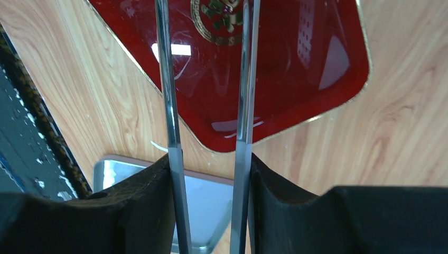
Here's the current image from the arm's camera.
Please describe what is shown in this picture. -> Two long metallic gripper fingers with black mounts extend over a glossy dark red item with rounded corners, which rests on a light wood-grain surface beside a pale item with rounded corners and a dark, speckled strip.
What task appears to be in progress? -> Possibly reaching towards the glossy red item
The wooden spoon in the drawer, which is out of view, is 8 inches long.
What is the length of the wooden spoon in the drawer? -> 8 inches
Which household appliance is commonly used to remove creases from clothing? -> An iron
How far does the hand have to reach forward to get level with the point at (211, 206)? -> 1.3 in.
